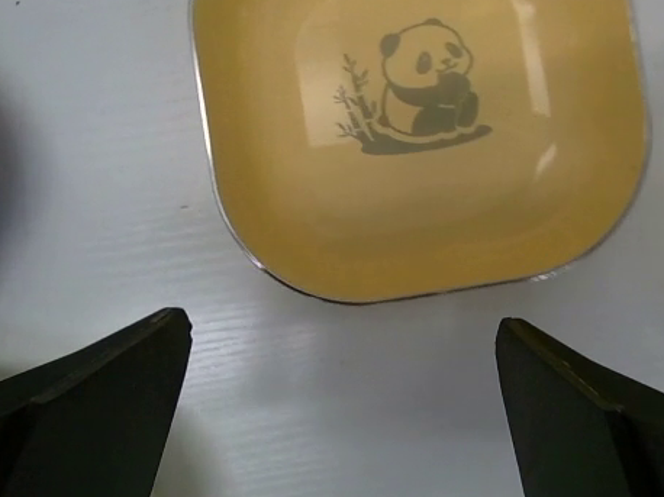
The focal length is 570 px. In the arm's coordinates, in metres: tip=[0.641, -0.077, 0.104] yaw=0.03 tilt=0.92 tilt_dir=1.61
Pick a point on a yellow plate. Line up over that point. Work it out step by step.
Yellow plate: at (421, 97)
Spot straight below the gripper: (349, 311)
Offset right in the picture ≈ 0.027 m
Offset up in the picture ≈ 0.082 m
Picture right, in the arm's axes = (cos(yaw), sin(yaw)) = (cos(0.03), sin(0.03)) = (1.000, 0.030)
Picture up, in the arm's axes = (-sin(yaw), cos(yaw)) = (-0.030, 1.000)
Move = offset right × picture right + offset up × picture up = 0.027 × (1.000, 0.030) + 0.082 × (-0.030, 1.000) = (0.025, 0.083) m
New position = tip + move = (0.641, -0.077) + (0.025, 0.083) = (0.666, 0.006) m
Length of the move = √(0.025² + 0.083²) = 0.087 m
Lined up before moving (within 0.02 m)? 0.087 ≥ 0.02, so no
